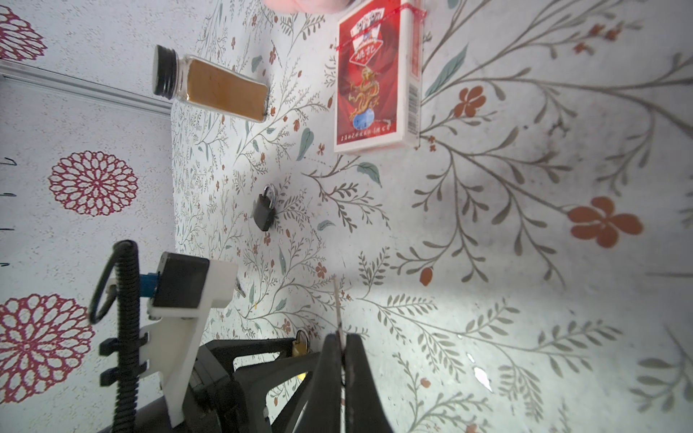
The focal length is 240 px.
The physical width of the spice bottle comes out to 43 mm.
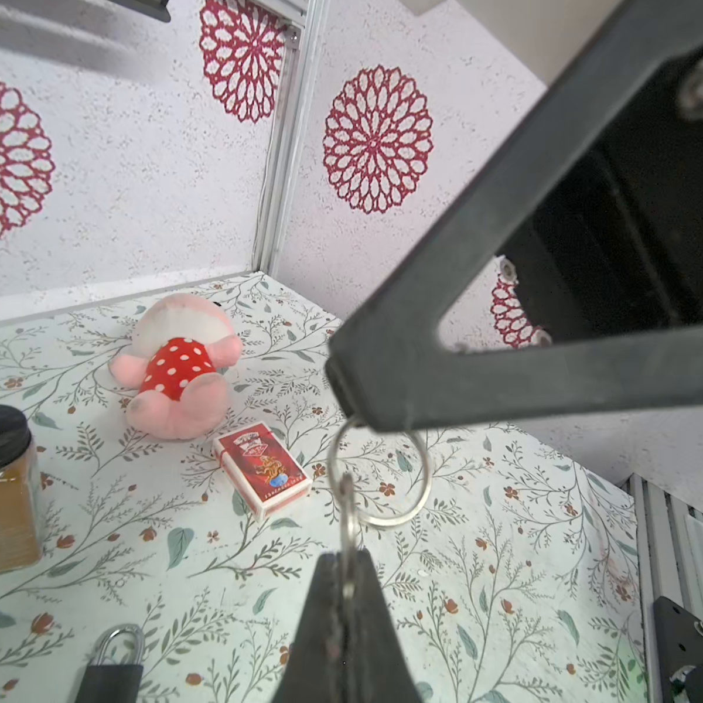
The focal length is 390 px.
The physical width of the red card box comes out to 59 mm.
